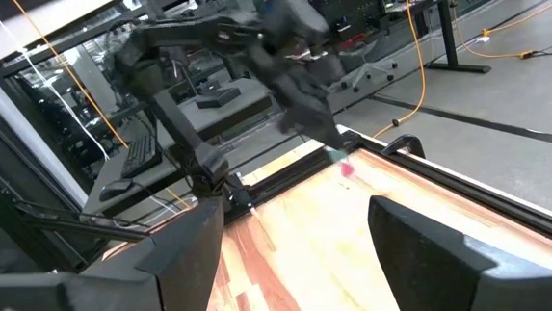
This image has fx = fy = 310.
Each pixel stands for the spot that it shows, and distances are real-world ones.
How much is the distance from the spot at pixel 319,61 to the spot at pixel 389,122? No need to be exact. Say it as you would aloud.
two hundred forty-three centimetres
How much is the distance from the spot at pixel 287,254 to the spot at pixel 232,20? No need to be exact. Say it as you would aloud.
forty-one centimetres
How much is the distance from the spot at pixel 317,151 to the spot at pixel 370,98? No need to be exact. Say it as you would aloud.
two hundred seventy-nine centimetres
